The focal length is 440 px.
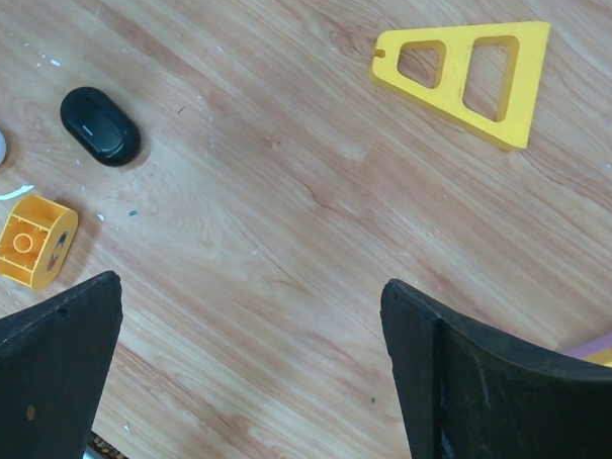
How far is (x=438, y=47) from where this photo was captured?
13.21 inches

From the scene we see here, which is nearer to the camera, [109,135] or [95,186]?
[109,135]

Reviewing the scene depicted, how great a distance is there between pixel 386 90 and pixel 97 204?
0.787 ft

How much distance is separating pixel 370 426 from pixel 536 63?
0.30 meters

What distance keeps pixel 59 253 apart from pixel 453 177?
0.989 ft

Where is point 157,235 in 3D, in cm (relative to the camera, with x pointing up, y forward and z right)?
(-0.4, 32.5, -11.4)

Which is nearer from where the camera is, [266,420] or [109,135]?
[109,135]

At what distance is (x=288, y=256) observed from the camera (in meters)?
0.33

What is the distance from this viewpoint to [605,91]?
1.168 ft

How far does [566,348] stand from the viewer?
35.3 centimetres

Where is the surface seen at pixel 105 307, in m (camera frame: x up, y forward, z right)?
(-0.024, 0.126, -0.061)

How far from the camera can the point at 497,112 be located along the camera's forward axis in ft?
1.13

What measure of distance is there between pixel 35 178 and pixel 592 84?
1.436 feet

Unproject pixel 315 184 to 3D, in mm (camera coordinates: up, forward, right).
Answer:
(35, 336, 6)

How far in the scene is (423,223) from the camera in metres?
0.34

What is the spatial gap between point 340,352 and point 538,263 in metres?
0.17

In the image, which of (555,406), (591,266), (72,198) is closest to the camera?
(555,406)

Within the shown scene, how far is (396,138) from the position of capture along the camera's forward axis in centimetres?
34.1

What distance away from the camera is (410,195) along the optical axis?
342 mm

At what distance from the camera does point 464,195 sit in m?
0.35

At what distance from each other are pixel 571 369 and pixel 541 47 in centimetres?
34.1

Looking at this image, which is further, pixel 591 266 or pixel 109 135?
pixel 591 266

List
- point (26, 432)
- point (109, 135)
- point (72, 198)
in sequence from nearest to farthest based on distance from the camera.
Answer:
point (26, 432) < point (109, 135) < point (72, 198)
